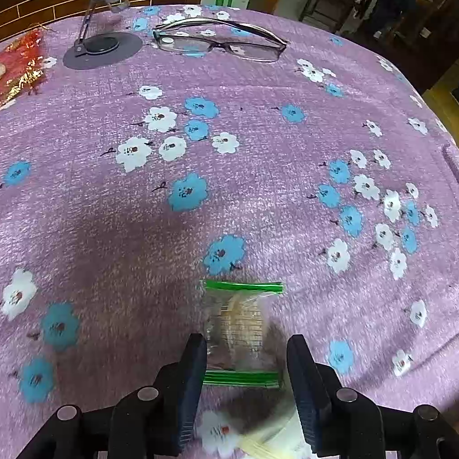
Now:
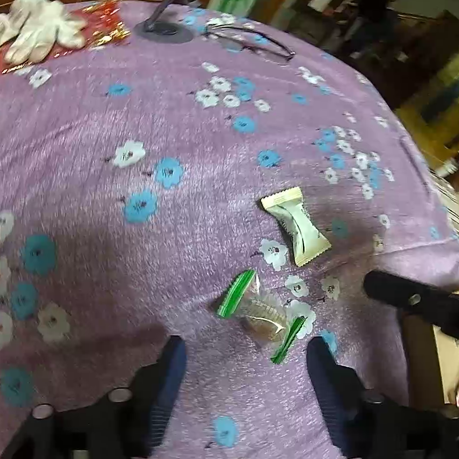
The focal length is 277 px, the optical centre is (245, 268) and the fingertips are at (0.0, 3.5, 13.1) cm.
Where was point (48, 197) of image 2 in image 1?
out of view
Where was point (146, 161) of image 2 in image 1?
[31, 311]
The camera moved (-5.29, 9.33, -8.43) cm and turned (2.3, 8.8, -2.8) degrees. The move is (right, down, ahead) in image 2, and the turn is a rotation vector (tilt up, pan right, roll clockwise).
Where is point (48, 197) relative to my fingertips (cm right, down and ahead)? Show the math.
Same point in image 1: out of view, so can't triangulate
Depth ≈ 13.6 cm
Right of the camera ≈ -12.2 cm
Down from the camera ≈ -4.4 cm
Offset = (right, down, depth) − fingertips = (-12.2, -4.4, 13.6) − (0.0, 3.5, 13.1) = (-12.2, -7.9, 0.5) cm
Is that point where the fingertips would close? no
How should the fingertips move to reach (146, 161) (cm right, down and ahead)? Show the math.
Same point in image 1: (31, 311)
Lens distortion: too large to triangulate
Depth ≈ 17.4 cm
Right of the camera ≈ -7.0 cm
Down from the camera ≈ -7.5 cm
Offset = (right, down, depth) − fingertips = (-7.0, -7.5, 17.4) − (0.0, 3.5, 13.1) = (-7.0, -11.0, 4.3) cm
Is that point where the fingertips would close? no
